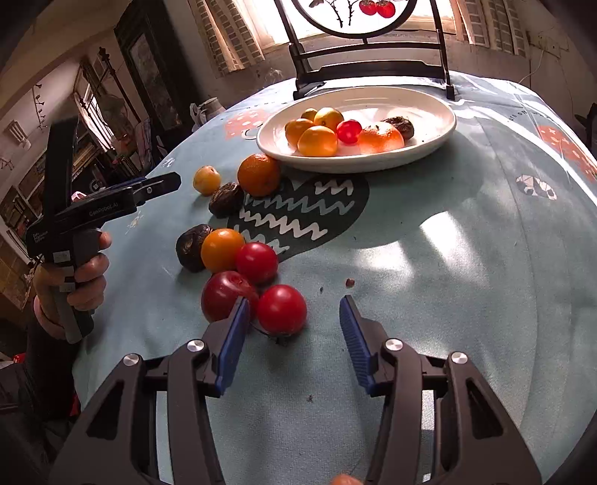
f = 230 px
**Should someone behind the camera, looking the same way, grab the dark brown wrinkled fruit located at (189, 243) with their right or left hand if they want to reach across their body?
A: left B: right**
B

**After releasing the dark brown wrinkled fruit located at (189, 243), which way in the camera image should the wrist move to get to the red cherry tomato located at (283, 307), left or right?
A: left B: right**
B

